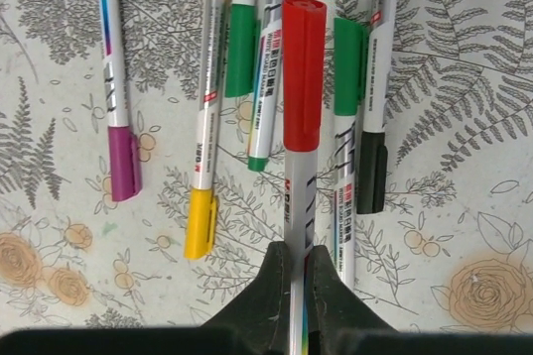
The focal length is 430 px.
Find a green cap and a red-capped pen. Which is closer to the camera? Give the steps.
Green cap: at (350, 31), depth ≈ 18.5 cm
Red-capped pen: at (304, 11), depth ≈ 11.0 cm
Comparison: 11.0 < 18.5
Answer: red-capped pen
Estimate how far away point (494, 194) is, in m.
0.203
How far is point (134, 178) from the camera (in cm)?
23.5
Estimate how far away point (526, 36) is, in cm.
18.0
